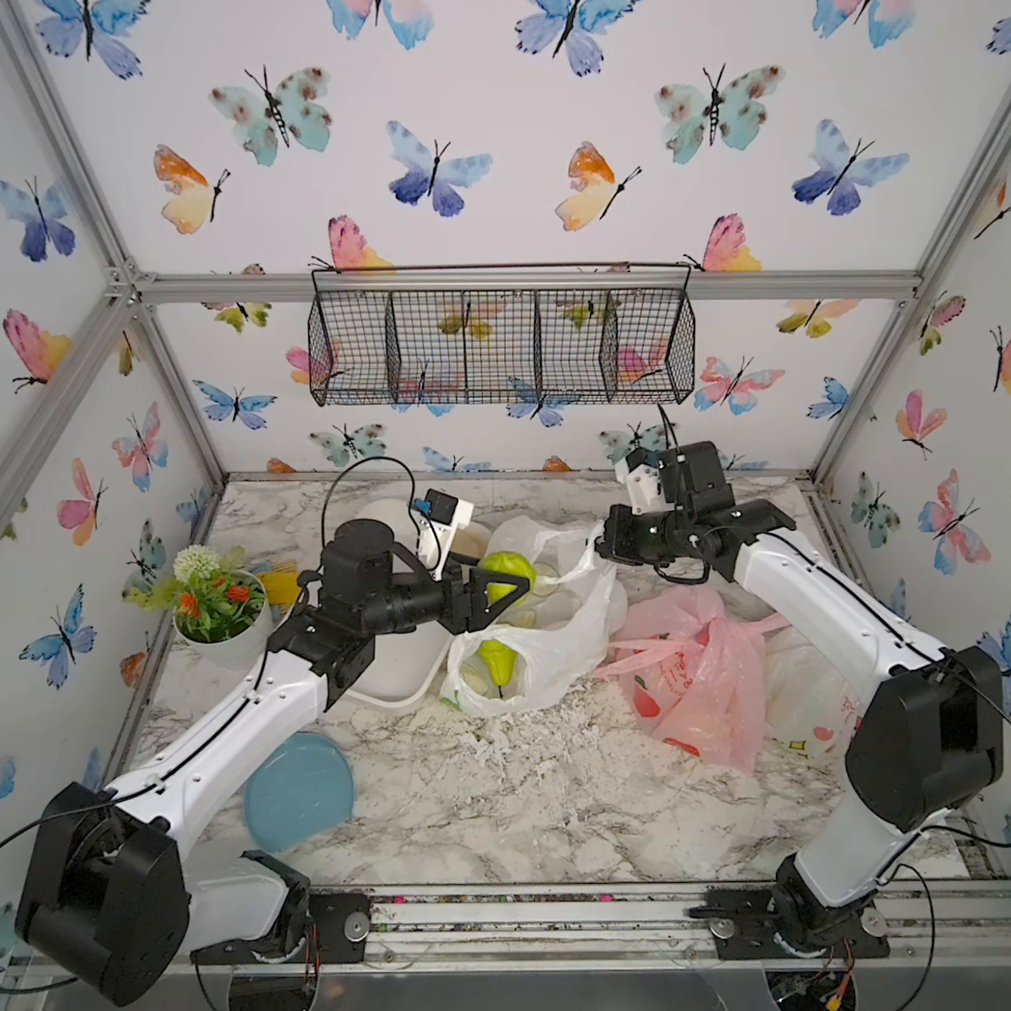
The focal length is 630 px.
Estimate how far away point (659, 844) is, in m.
0.82
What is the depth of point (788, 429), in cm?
119.0
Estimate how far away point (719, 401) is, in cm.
115.0
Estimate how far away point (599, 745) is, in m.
0.90
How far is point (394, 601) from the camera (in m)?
0.65
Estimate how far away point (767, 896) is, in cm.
77.7
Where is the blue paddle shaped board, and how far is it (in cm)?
(321, 783), 86.2 cm
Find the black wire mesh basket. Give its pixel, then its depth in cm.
(363, 337), 100.1 cm
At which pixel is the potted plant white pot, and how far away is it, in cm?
(220, 609), 85.4 cm
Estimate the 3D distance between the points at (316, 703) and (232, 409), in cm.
77.7
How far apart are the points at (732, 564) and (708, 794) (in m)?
0.40
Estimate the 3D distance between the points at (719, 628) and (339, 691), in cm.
50.6
